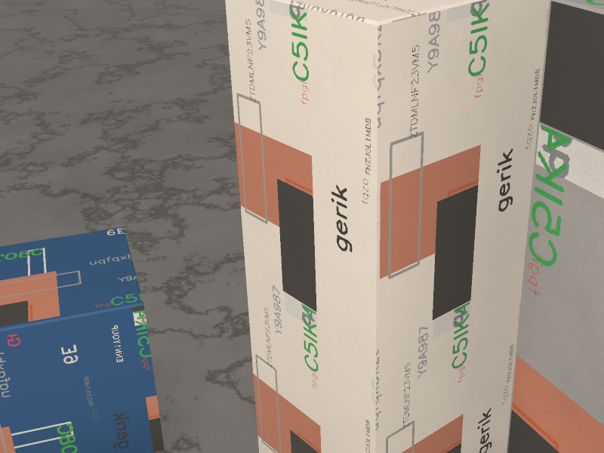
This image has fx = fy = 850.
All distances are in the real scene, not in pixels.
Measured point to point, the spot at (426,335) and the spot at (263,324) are 0.065 meters apart.
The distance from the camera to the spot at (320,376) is 0.289 meters.
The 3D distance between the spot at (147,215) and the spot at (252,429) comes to 0.242 meters.
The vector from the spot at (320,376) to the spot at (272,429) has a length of 0.053 meters.
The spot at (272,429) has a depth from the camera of 0.330 meters.
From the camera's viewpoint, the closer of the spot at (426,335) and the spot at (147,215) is the spot at (426,335).
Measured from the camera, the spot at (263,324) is 0.309 meters away.
